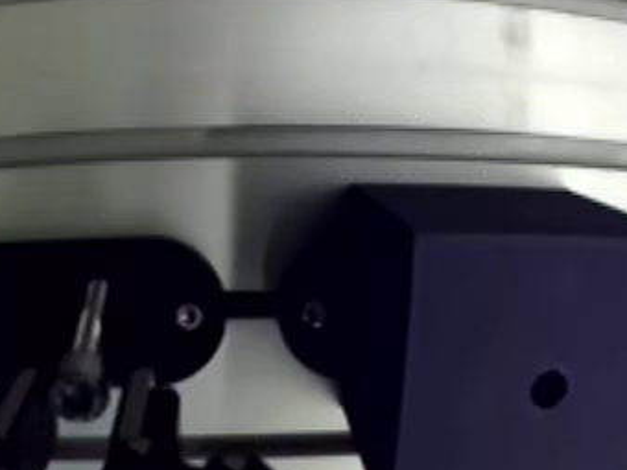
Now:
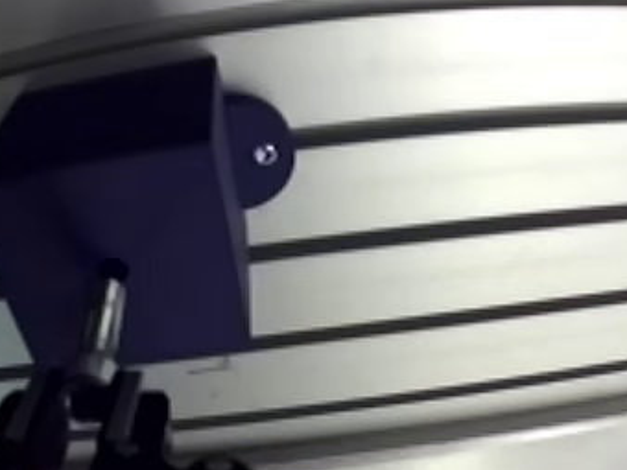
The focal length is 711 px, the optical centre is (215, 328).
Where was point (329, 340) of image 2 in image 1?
out of view
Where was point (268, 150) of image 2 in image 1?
hidden
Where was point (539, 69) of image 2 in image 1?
out of view
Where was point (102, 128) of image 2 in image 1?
[534, 216]
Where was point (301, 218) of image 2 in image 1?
hidden
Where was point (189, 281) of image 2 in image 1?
[616, 412]
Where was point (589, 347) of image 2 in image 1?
out of view
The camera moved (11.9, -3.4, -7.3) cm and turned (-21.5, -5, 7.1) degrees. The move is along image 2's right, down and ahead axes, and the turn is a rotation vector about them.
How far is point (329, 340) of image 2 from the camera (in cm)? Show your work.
In image 1: out of view, so can't triangulate
Estimated depth ≈ 32.5 cm
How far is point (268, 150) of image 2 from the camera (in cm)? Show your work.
In image 1: hidden, so can't triangulate
Estimated depth ≈ 24.6 cm
